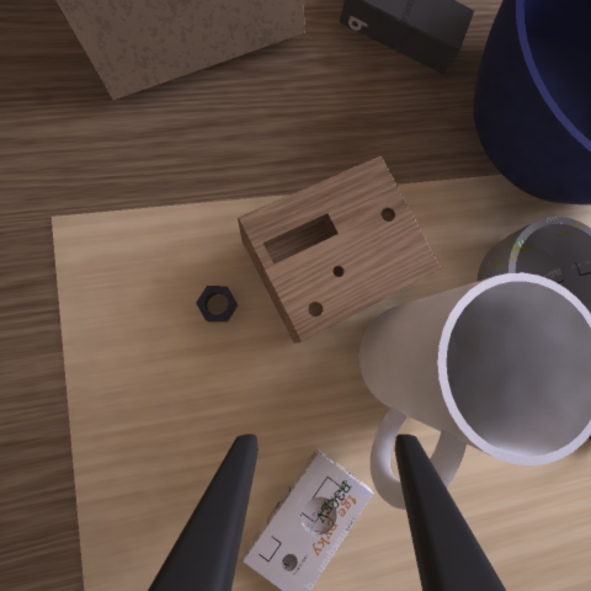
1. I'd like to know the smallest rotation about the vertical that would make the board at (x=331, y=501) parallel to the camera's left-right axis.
around 52°
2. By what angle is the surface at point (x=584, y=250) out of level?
around 88°
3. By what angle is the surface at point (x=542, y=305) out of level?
around 90°
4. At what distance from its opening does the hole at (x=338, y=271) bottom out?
around 0.006 m
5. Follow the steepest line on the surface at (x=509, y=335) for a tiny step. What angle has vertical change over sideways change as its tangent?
around 90°
